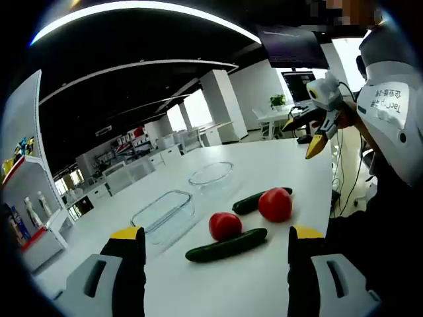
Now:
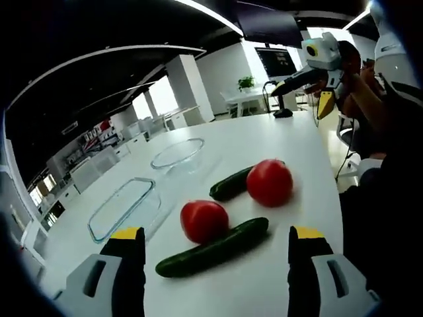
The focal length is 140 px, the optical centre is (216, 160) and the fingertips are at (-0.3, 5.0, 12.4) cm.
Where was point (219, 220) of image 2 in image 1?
[235, 227]
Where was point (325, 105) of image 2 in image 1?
[315, 146]
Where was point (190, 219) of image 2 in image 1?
[216, 224]
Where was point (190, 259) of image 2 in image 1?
[211, 249]
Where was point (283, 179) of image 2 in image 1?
[284, 204]
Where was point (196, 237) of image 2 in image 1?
[218, 236]
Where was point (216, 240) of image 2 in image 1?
[230, 239]
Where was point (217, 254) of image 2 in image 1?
[230, 248]
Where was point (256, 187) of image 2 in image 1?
[264, 208]
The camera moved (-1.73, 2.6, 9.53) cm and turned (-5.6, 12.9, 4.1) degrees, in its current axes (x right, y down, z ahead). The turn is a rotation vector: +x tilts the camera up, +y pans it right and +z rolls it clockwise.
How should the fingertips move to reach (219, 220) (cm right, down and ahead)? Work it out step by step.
Match in image 1: (235, 227)
Lens distortion: too large to triangulate
Estimated depth: about 17.6 cm
Right of the camera: about 0.4 cm
Down from the camera: about 8.0 cm
From the fingertips = (right, down, depth) - fingertips = (0.4, 8.0, 17.6) - (-0.3, 5.0, 12.4) = (0.7, 3.0, 5.2) cm
Would closing now pinch that exact spot? no
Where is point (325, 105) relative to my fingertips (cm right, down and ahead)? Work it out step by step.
Match in image 1: (315, 146)
Lens distortion: too large to triangulate
Estimated depth: about 15.5 cm
Right of the camera: about 16.9 cm
Down from the camera: about -8.5 cm
From the fingertips = (right, down, depth) - fingertips = (16.9, -8.5, 15.5) - (-0.3, 5.0, 12.4) = (17.2, -13.5, 3.1) cm
Would closing now pinch that exact spot? no
